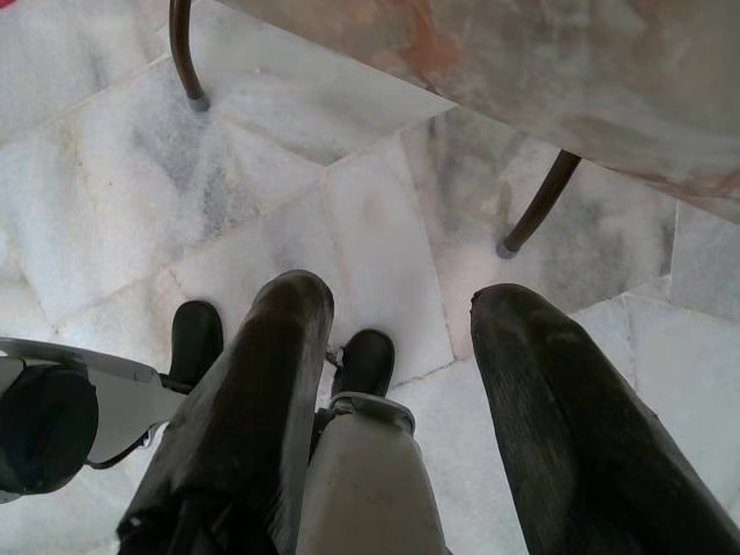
i need the depth for the surface at 280,211
(1) 95.0 centimeters
(2) 45.3 centimeters
(3) 65.6 centimeters
(4) 137.7 centimeters

3

the tiled floor @ 348,174 further than 150 centimeters from cam
(1) Yes
(2) No

2

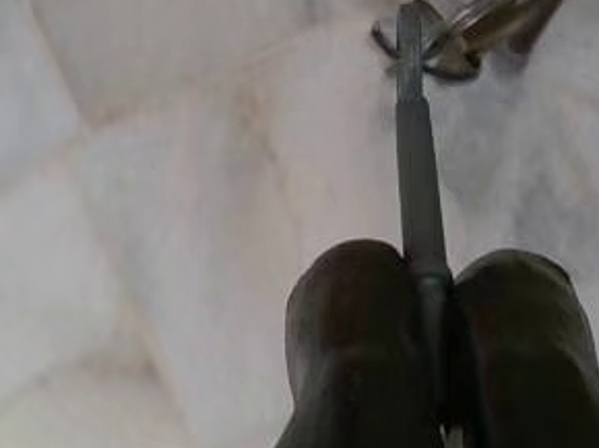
i need the depth for the surface at 374,366
(1) 7.4 centimeters
(2) 14.4 centimeters

1

the thin metal strip @ 418,145 further than 5 centimeters from cam
(1) Yes
(2) No

1

